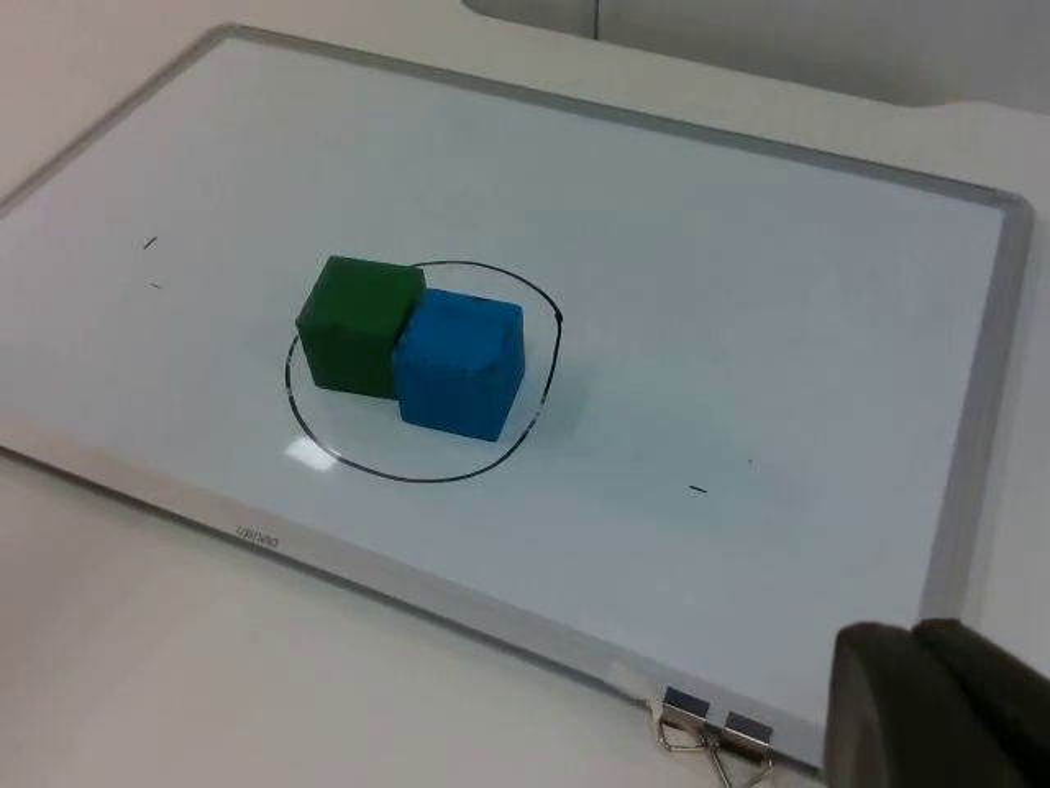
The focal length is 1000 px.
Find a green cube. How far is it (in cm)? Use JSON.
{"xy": [360, 322], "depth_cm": 47.3}
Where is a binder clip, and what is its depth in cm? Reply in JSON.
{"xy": [714, 733], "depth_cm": 38.8}
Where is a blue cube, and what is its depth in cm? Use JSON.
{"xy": [461, 361], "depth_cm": 45.5}
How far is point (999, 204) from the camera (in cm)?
59.8
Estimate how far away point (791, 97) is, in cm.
68.9
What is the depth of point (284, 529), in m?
0.460
